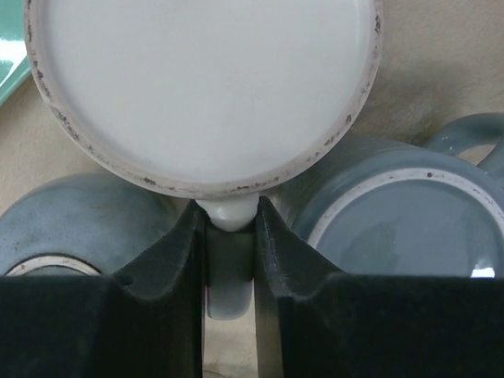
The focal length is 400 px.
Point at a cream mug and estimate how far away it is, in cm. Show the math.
Pixel: (202, 53)
Endpoints: (34, 78), (374, 78)
Size in the image = 374 − 34 = 340 px
Actual size ≈ 9.1 cm
Depth = focal length × actual size ÷ size in the image = 400 × 9.1 ÷ 340 = 10.7 cm
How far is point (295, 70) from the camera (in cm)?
10.9
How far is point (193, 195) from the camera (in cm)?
11.1
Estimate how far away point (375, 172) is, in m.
0.156
